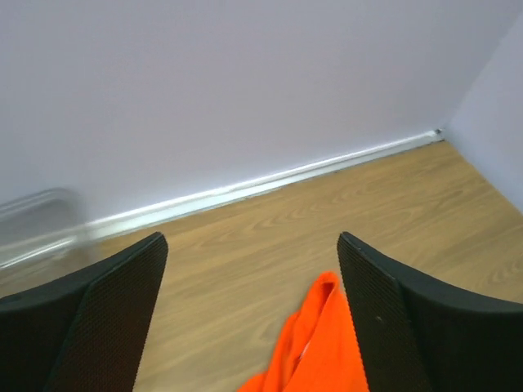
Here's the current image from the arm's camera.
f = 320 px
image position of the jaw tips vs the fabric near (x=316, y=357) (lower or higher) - Higher.
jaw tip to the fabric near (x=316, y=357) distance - 33.7cm.
